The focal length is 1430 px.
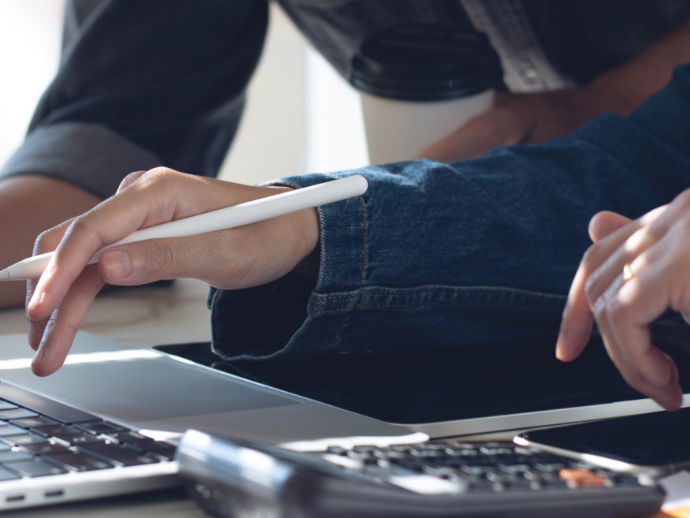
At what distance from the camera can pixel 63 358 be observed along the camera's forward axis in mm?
777

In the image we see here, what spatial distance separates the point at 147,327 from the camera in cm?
111

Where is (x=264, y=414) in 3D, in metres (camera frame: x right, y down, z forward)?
(-0.04, 0.08, 0.77)

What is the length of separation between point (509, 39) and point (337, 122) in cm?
175

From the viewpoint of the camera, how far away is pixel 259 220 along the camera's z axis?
831 mm

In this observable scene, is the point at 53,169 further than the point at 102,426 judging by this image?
Yes

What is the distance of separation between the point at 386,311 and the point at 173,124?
0.58 m

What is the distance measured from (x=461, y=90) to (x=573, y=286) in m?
0.39

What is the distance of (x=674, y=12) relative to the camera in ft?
4.69

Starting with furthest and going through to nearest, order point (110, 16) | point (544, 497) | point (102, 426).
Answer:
point (110, 16)
point (102, 426)
point (544, 497)

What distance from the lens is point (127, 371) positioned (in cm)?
87

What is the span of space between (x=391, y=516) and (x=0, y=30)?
9.70 feet

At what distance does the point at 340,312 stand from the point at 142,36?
62 centimetres

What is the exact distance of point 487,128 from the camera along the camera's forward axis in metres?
1.19

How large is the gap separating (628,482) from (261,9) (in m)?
1.03

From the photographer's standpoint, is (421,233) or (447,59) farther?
(447,59)

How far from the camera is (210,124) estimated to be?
1.47 m

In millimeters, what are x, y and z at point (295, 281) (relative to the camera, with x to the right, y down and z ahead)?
(-31, 14, 896)

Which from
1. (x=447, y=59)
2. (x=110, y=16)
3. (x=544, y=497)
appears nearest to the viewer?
(x=544, y=497)

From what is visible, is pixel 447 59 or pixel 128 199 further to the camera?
pixel 447 59

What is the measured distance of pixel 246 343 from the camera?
2.99ft

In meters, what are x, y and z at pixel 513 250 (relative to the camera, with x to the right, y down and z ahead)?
(0.11, -0.01, 0.94)

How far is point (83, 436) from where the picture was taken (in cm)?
67
